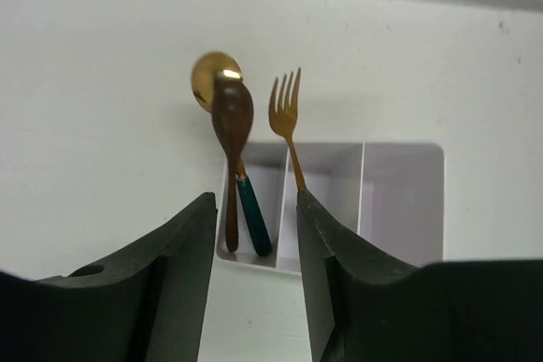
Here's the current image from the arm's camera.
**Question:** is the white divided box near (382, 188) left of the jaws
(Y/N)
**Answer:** N

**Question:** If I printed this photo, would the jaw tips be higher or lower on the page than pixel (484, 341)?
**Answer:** higher

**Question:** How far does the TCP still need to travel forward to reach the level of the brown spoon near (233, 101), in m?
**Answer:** 0.117

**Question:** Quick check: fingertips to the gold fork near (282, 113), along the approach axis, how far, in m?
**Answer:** 0.104

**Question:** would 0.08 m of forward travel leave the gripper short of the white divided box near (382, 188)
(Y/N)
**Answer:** Y

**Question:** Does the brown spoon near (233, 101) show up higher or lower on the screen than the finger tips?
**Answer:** higher

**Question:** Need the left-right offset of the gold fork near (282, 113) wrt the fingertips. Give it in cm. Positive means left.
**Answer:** -1.5

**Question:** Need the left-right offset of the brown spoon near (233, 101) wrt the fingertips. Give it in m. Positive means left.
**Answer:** +0.020

